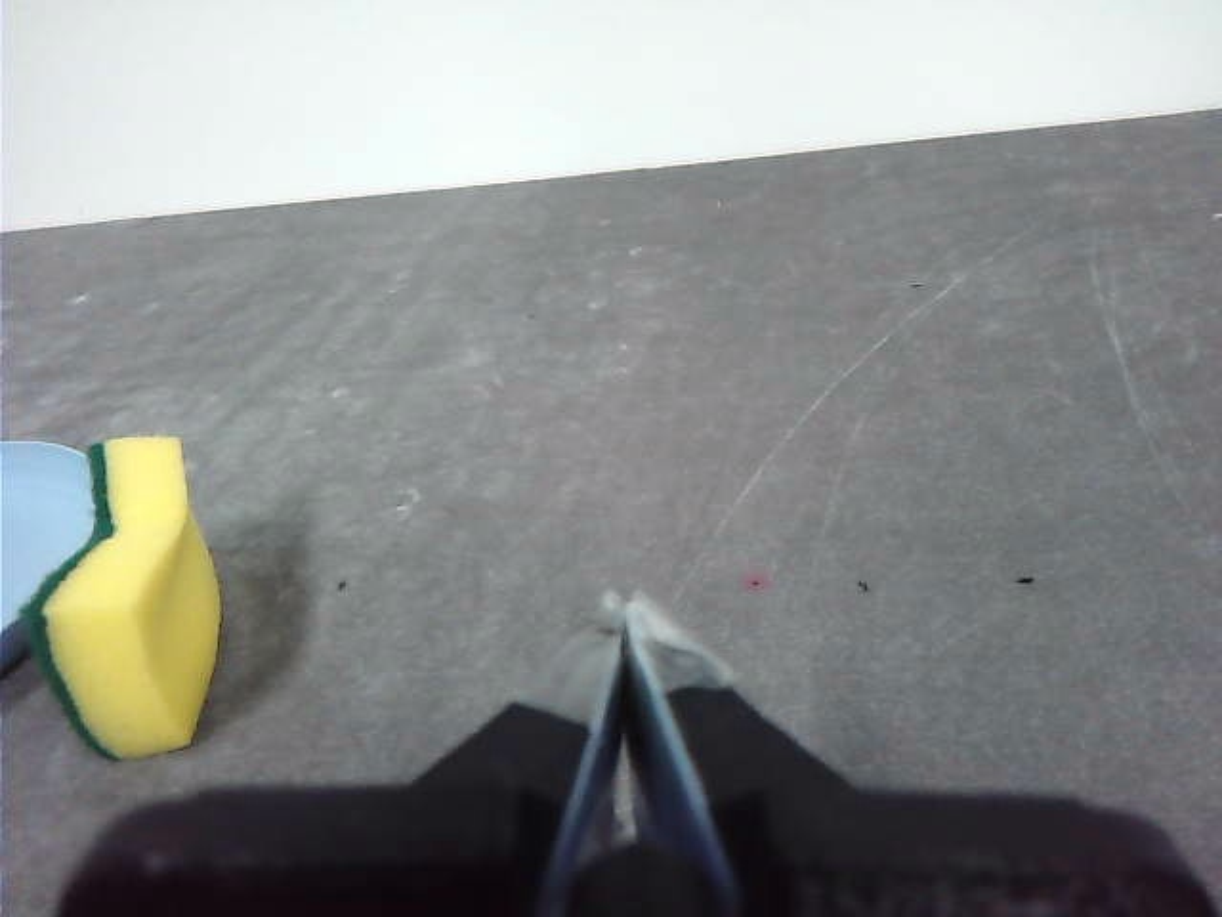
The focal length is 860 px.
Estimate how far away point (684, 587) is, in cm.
30.7
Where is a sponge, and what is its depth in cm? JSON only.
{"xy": [125, 621], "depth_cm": 24.5}
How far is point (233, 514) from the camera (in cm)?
38.3
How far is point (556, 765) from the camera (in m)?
0.083
